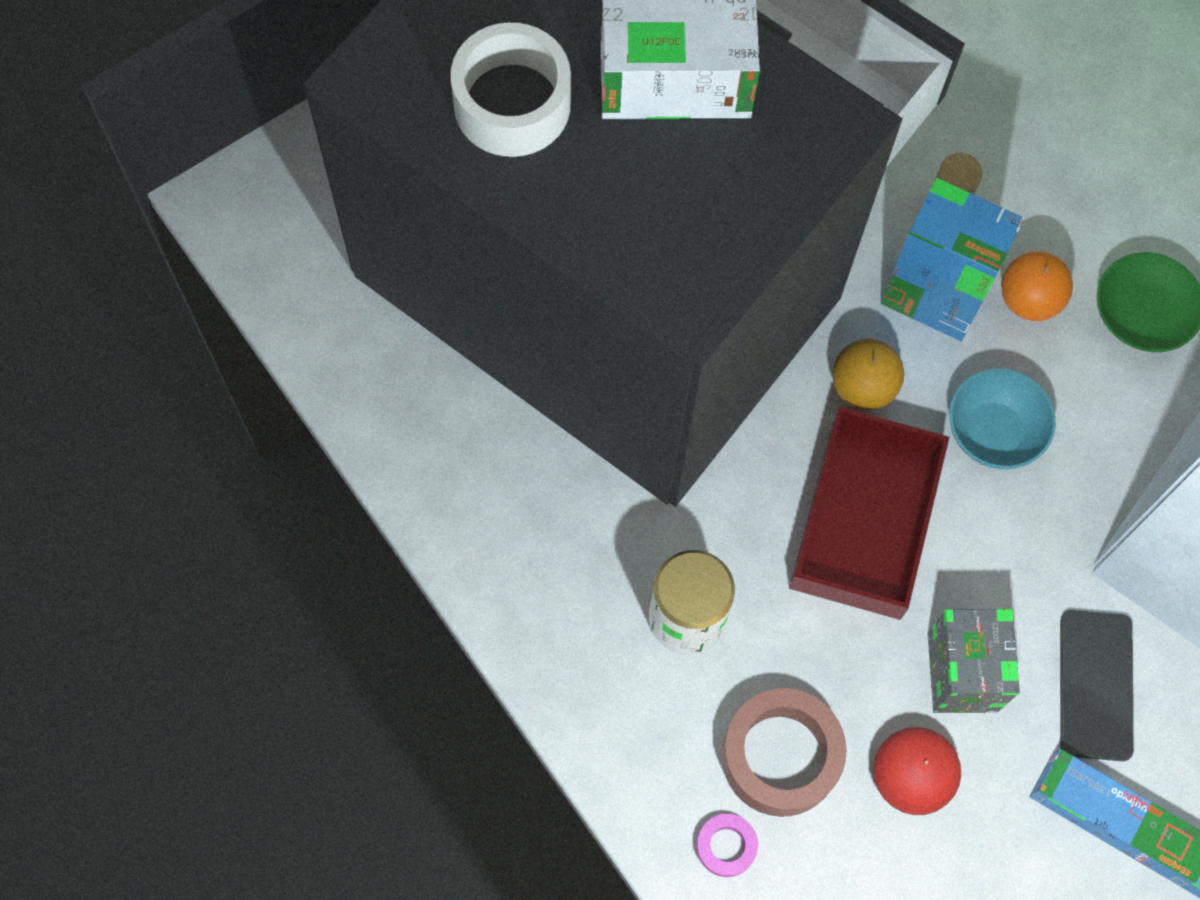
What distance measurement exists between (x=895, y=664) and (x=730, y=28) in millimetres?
639

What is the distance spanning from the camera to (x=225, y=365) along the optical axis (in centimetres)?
239.5

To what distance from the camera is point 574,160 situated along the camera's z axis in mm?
1548

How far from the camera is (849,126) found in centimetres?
156.3

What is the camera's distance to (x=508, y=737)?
8.489 ft

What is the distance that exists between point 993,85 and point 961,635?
635mm

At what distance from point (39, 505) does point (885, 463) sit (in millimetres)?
1362

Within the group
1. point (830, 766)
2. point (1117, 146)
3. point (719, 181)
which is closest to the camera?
point (719, 181)

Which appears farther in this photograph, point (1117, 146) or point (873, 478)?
point (1117, 146)

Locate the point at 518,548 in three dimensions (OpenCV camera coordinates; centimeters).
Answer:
(-7.9, 9.5, 182.6)

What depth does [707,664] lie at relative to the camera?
5.879ft

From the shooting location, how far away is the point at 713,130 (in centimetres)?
156.0

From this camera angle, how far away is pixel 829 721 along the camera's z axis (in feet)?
5.668

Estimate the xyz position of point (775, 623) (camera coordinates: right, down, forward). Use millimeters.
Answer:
(168, 166, 1806)

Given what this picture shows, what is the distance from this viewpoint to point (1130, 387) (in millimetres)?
1892

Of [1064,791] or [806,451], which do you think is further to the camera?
[806,451]

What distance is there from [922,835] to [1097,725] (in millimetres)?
198
